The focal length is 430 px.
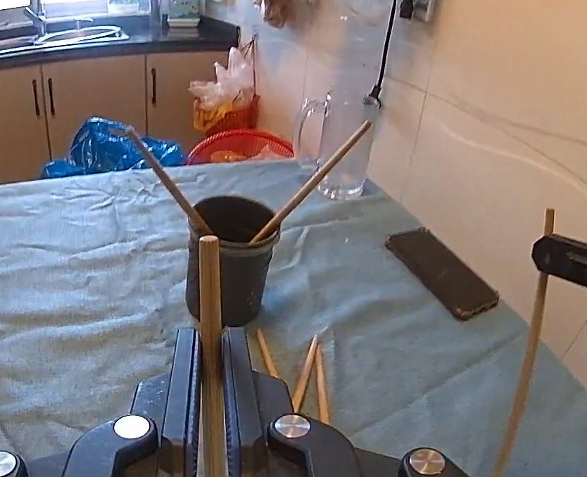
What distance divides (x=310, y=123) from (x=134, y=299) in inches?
14.69

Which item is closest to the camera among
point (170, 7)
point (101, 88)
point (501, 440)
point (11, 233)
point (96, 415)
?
point (96, 415)

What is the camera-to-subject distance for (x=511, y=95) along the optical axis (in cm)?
58.1

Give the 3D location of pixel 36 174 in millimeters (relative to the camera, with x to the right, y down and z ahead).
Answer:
(-921, -236, 1361)

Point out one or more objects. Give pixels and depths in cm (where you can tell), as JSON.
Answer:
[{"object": "light blue towel", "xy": [46, 295], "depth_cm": 38.6}, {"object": "upright chopstick", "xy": [212, 435]}, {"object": "dark cup", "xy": [230, 269], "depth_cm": 36.2}]

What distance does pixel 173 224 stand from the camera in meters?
0.533

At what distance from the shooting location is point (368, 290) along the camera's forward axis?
48.4 centimetres

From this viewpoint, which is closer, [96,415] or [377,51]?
[96,415]

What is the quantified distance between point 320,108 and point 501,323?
390mm

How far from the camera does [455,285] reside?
50.5 cm

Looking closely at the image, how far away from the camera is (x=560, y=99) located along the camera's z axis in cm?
50.4

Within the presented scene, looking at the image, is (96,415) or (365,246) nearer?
(96,415)

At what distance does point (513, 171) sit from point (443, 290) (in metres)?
0.258

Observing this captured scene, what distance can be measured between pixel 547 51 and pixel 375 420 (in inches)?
21.00

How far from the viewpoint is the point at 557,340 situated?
56.4cm

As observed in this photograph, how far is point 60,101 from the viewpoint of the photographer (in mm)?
1273

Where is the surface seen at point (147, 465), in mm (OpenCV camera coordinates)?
(-25, 43, 69)

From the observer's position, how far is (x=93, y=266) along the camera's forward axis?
0.439 metres
